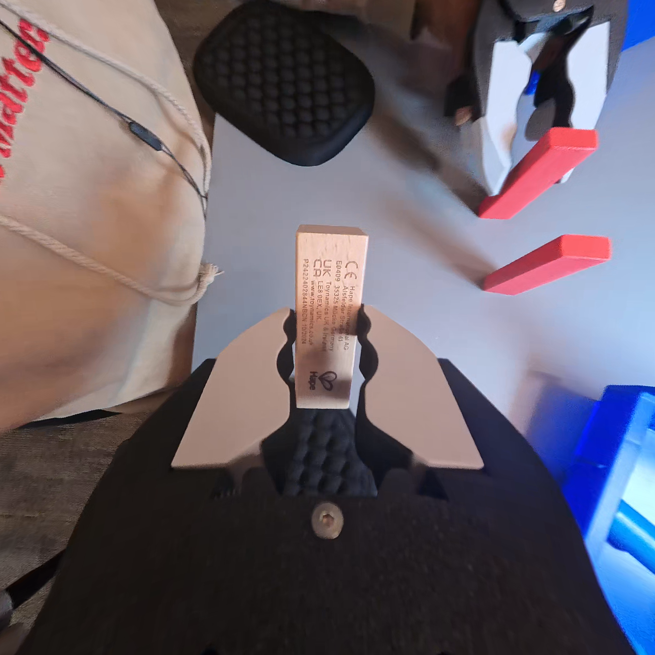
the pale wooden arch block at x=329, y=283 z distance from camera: 11.8 centimetres
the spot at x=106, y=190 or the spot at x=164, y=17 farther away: the spot at x=164, y=17
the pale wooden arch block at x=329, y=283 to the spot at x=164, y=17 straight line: 42.5 centimetres
